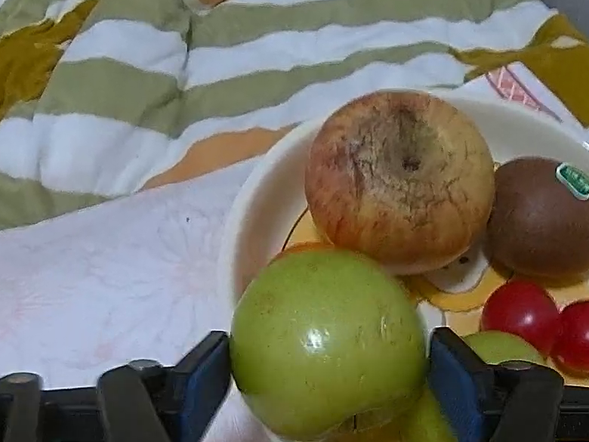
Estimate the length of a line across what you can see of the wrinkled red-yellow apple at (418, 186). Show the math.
Actual span ≈ 7.1 cm
Edge pixels: (315, 136), (487, 221)
Span in the image = sqrt((487 - 315)^2 + (221 - 136)^2) = 192 px
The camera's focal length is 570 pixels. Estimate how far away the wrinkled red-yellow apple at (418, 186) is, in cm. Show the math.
Depth = focal length * actual span / span in the image = 570 * 7.1 / 192 = 21.1 cm
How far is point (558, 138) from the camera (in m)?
0.26
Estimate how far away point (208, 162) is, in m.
0.49
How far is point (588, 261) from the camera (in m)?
0.23
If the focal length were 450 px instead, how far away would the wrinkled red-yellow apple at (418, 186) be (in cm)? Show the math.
Depth = focal length * actual span / span in the image = 450 * 7.1 / 192 = 16.6 cm
